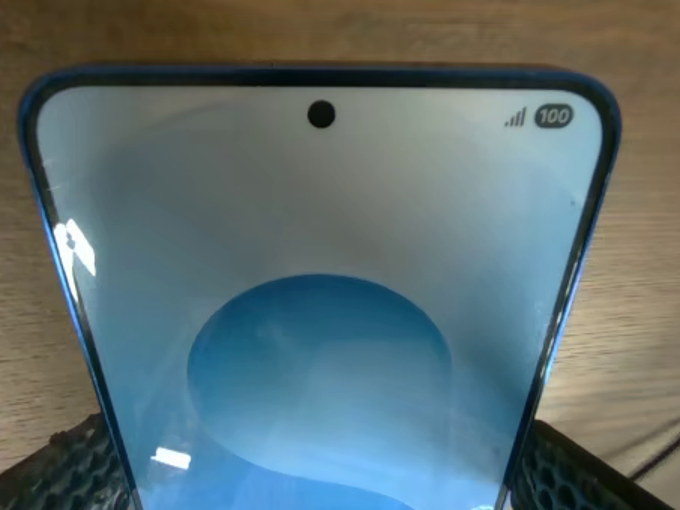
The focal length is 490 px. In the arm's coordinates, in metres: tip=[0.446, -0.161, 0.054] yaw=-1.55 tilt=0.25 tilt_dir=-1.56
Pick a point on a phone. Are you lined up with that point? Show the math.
Phone: pixel (318, 222)
Where the gripper would land: (326, 443)
Error right in the image ≈ -0.003 m
Error up in the image ≈ 0.049 m
Image right, in the arm's axes = (cos(yaw), sin(yaw)) = (cos(-1.55), sin(-1.55)) = (0.021, -1.000)
Image up, in the arm's axes = (-sin(yaw), cos(yaw)) = (1.000, 0.021)
Move = error right * image right + error up * image up = -0.003 * (0.021, -1.000) + 0.049 * (1.000, 0.021) = (0.049, 0.004) m
New position = tip + move = (0.446, -0.161) + (0.049, 0.004) = (0.495, -0.157) m
Distance to move = sqrt(0.049^2 + 0.004^2) = 0.049 m
Lined up (within 0.02 m)? 0.049 >= 0.02, so no
